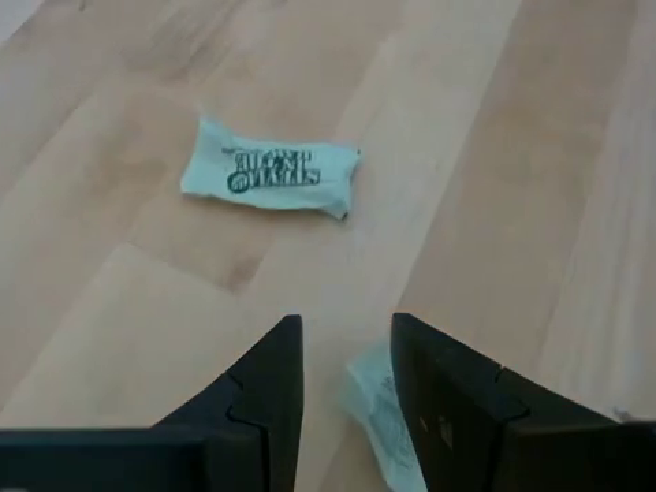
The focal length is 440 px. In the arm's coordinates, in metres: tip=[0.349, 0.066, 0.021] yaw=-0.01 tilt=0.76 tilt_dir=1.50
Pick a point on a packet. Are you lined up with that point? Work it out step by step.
Packet: at (371, 402)
Where the gripper would land if lowered straight down: (330, 349)
Offset right in the picture ≈ 0.011 m
Offset up in the picture ≈ -0.016 m
Picture right, in the arm's axes = (cos(yaw), sin(yaw)) = (cos(-0.01), sin(-0.01)) = (1.000, -0.010)
Picture up, in the arm's axes = (-sin(yaw), cos(yaw)) = (0.010, 1.000)
Move = offset right · picture right + offset up · picture up = 0.011 · (1.000, -0.010) + (-0.016) · (0.010, 1.000) = (0.011, -0.016) m
Target = tip + move = (0.349, 0.066) + (0.011, -0.016) = (0.360, 0.050) m
Length of the move = √(0.011² + (-0.016)²) = 0.019 m
Lined up (within 0.02 m)? 0.019 < 0.02, so yes
